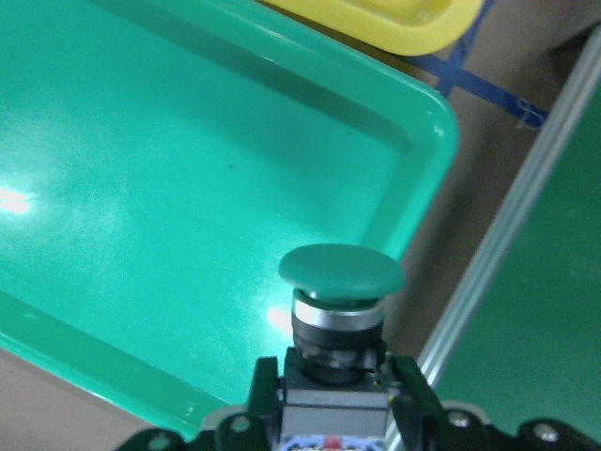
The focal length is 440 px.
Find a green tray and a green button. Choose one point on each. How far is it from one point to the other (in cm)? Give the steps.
Green tray: at (189, 140), depth ~ 26.9 cm
Green button: at (347, 276), depth ~ 13.2 cm
Gap in the image plane ~ 10.7 cm
Depth gap = 26.9 - 13.2 = 13.7 cm
Distance = sqrt(gap in the image plane**2 + depth gap**2) = sqrt(10.7**2 + 13.7**2) = 17.4 cm
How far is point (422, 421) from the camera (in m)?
0.12
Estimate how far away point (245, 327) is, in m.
0.28
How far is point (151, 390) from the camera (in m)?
0.28
